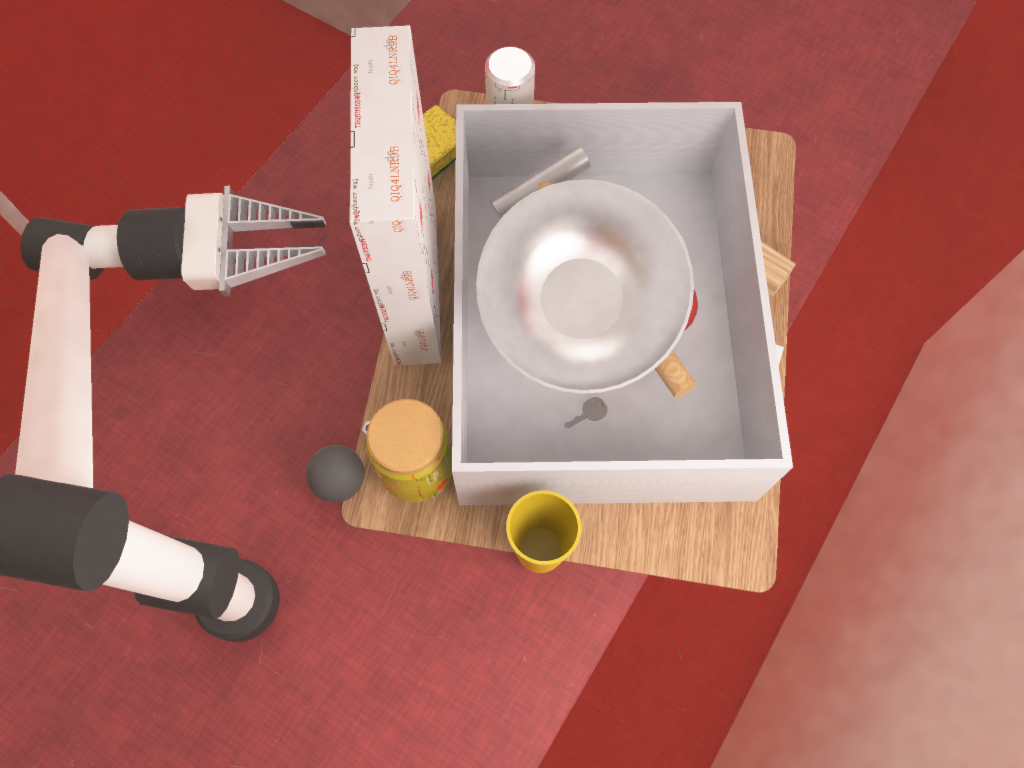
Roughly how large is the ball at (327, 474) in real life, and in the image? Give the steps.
Real span ~ 5.5 cm
Opposite edges: (306, 474), (364, 474)
Apparent span = 364 - 306 = 58 px
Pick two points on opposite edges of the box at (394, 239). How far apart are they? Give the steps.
Real span ~ 33.1 cm
Opposite edges: (382, 27), (401, 364)
Apparent span = sqrt((401 - 382)**2 + (364 - 27)**2) = 338 px
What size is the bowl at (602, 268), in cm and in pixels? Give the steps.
Real span ~ 19.7 cm
Opposite edges: (509, 362), (660, 210)
Apparent span = sqrt((660 - 509)**2 + (362 - 210)**2) = 214 px
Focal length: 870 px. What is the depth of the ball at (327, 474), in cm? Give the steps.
Depth = focal length * real span / apparent span = 870 * 5.5 / 58 = 82.5 cm
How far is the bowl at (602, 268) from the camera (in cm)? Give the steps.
Depth = focal length * real span / apparent span = 870 * 19.7 / 214 = 80.1 cm
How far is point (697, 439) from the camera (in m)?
0.894
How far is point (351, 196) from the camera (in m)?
0.675
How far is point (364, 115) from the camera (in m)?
0.705
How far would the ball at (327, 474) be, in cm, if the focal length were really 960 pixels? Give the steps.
Depth = focal length * real span / apparent span = 960 * 5.5 / 58 = 91.0 cm
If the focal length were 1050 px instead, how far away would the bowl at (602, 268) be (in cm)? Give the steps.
Depth = focal length * real span / apparent span = 1050 * 19.7 / 214 = 96.7 cm
